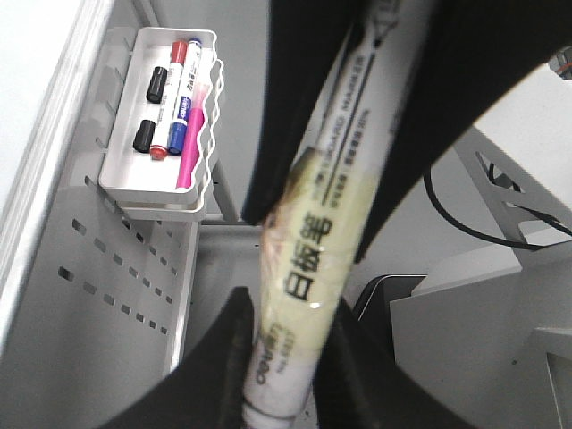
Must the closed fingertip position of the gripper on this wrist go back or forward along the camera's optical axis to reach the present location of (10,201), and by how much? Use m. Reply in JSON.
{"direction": "forward", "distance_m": 0.106}

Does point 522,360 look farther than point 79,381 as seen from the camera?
Yes

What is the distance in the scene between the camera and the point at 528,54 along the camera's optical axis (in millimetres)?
89

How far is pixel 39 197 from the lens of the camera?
227mm

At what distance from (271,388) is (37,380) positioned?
29.0 cm

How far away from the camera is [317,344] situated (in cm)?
8.4

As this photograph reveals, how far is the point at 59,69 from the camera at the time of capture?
259 millimetres

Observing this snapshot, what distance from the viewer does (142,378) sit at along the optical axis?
505 mm

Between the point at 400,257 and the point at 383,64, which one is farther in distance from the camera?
the point at 400,257

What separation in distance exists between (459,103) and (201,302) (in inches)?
40.73

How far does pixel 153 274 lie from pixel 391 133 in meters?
0.482

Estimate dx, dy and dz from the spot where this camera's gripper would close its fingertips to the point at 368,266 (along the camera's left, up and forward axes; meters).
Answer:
(-0.202, -0.139, 0.968)

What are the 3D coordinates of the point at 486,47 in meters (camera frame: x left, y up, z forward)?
(-0.040, 0.030, 0.090)

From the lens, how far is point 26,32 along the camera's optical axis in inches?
10.05

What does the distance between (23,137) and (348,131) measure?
210 mm

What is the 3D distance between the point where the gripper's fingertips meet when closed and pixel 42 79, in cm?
21.9

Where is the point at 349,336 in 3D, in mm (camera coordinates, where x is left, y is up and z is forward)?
(-12, -27, 87)

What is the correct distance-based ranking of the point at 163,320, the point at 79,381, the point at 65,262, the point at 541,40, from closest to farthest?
the point at 541,40 < the point at 65,262 < the point at 79,381 < the point at 163,320

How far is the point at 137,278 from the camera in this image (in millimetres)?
481

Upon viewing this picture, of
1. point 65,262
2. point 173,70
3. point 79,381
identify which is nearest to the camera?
point 65,262

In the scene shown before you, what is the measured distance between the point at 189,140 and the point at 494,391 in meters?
0.461

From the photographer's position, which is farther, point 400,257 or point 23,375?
point 400,257

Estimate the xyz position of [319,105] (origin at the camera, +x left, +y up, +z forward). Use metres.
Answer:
(-0.007, 0.020, 0.099)

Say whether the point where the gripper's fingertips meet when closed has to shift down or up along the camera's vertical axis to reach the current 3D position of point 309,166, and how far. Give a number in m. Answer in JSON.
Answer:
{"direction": "up", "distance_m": 0.040}

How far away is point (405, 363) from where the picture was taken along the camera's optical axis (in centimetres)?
75.1

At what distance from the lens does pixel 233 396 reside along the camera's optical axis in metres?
0.070
